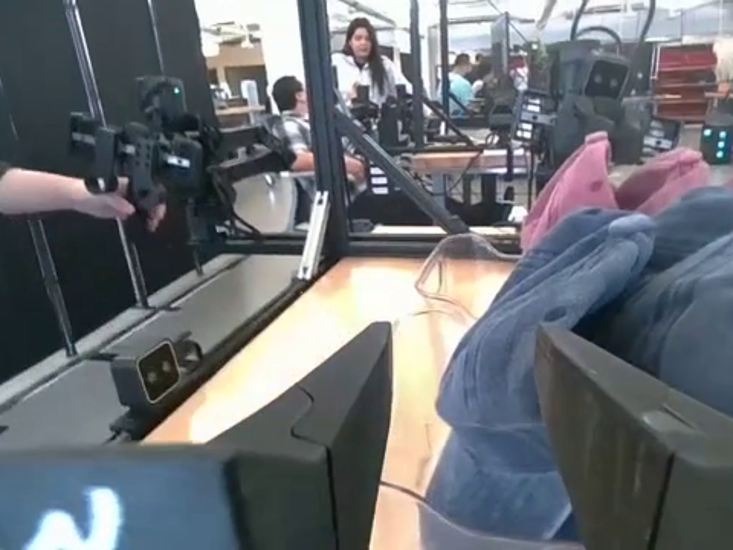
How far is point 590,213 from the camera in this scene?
0.249m

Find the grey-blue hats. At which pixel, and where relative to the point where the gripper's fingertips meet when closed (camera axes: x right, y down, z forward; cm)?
(687,306), offset (8.9, -0.8, 5.2)

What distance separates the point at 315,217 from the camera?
0.794 meters

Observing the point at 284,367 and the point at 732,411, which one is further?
the point at 284,367

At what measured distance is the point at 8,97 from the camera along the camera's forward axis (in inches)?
85.63

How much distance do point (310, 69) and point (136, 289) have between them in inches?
99.73

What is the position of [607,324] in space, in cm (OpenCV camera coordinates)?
(9.6, 2.0, 19.0)

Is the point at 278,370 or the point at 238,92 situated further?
the point at 238,92

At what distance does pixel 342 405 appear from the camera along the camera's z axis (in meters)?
0.070

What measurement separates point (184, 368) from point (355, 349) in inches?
17.83

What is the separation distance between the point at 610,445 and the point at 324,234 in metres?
0.752

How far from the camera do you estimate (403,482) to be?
342 millimetres

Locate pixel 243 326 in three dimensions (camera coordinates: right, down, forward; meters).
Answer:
(-0.144, 0.060, 0.605)

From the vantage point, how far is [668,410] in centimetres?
6.5

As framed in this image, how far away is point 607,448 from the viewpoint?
71mm

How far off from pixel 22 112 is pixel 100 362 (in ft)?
3.806

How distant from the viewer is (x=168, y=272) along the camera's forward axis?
3168 mm

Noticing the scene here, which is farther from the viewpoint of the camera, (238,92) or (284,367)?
(238,92)
